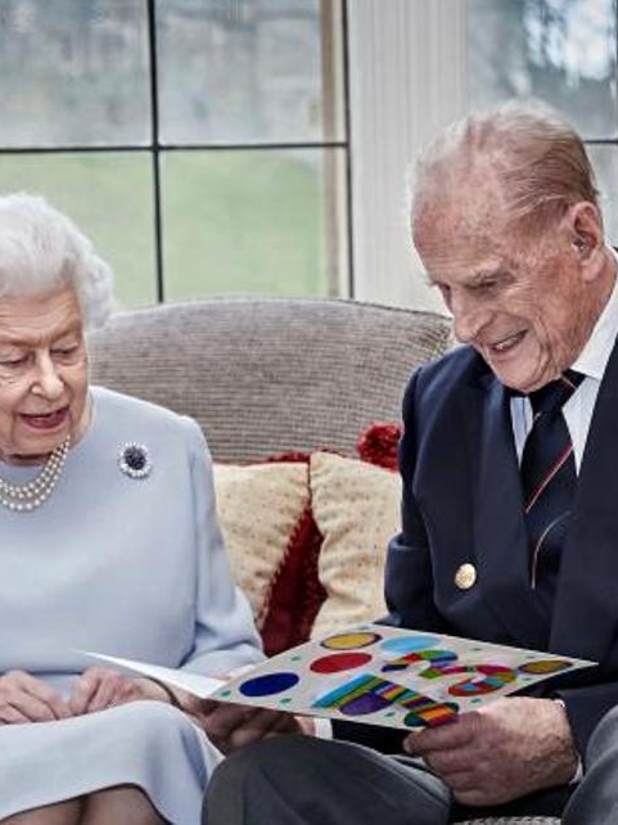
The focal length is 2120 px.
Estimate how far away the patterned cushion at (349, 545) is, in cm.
284.4
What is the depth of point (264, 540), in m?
2.910
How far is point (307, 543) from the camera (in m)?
2.910
